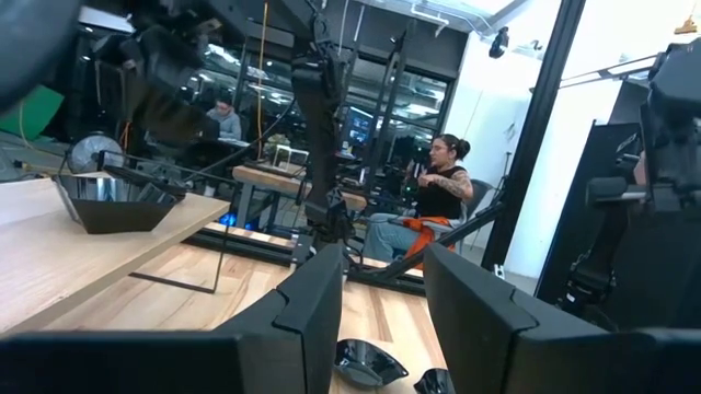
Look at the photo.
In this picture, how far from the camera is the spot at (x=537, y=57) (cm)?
393
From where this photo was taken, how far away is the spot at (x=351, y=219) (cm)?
73
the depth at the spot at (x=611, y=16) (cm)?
308
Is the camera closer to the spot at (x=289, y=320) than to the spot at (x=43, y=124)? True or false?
True.
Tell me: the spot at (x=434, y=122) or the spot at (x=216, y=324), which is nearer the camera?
spot at (x=216, y=324)
